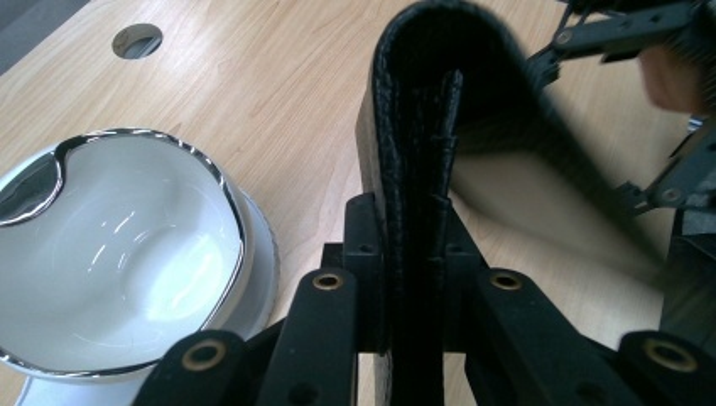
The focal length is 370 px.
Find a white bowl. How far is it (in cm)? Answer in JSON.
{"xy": [137, 252], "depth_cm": 25.6}
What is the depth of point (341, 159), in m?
0.311
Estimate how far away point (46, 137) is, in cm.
32.0
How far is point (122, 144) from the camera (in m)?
0.199
